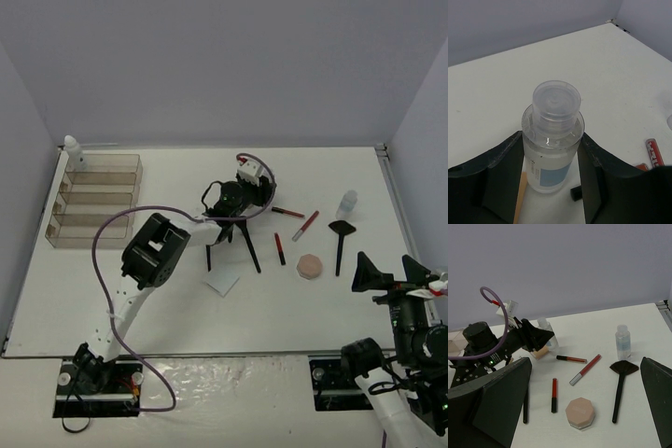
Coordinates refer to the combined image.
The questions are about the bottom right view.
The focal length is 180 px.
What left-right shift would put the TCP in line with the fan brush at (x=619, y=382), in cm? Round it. 9cm to the right
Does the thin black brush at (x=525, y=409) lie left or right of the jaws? left
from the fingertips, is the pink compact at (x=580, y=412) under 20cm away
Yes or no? no
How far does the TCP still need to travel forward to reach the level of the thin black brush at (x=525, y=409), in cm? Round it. 8cm
